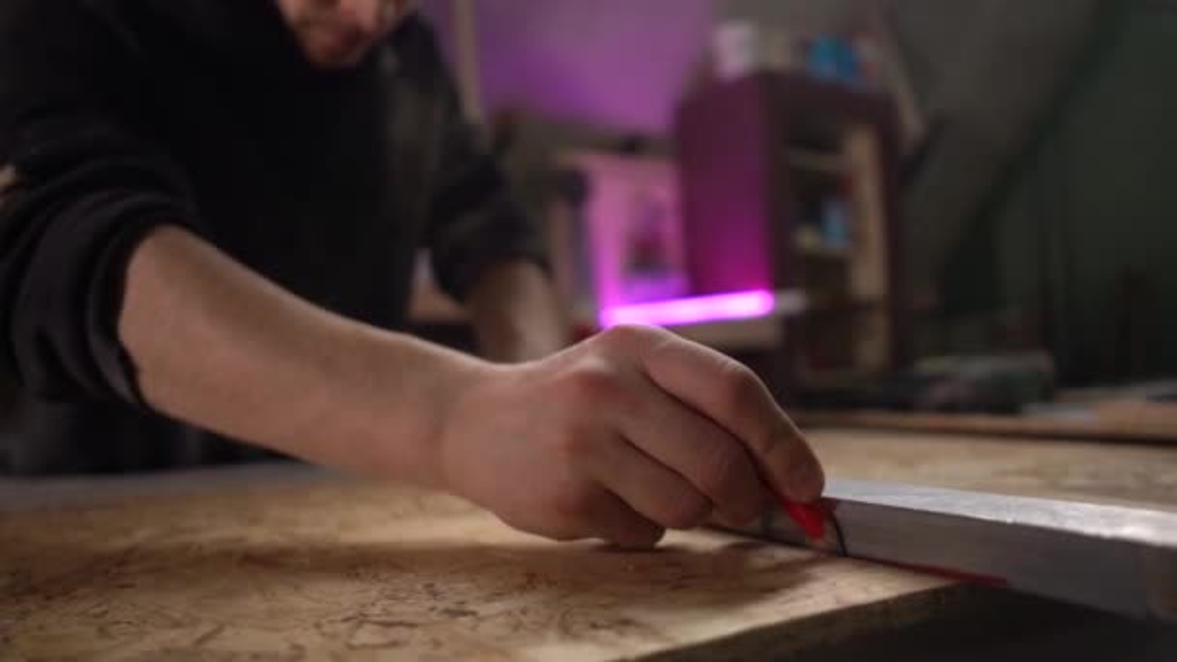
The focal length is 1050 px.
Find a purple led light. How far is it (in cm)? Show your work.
Location: (692, 310)
Edges: (601, 318), (775, 302)
Size in the image = √((775 − 601)² + (318 − 302)²) = 175 px
Actual size ≈ 25.0 cm
Depth = focal length × actual size ÷ size in the image = 1050 × 25.0 ÷ 175 = 150.0 cm
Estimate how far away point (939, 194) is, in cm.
184.2
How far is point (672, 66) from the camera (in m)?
1.812
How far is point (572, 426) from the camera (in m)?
0.327
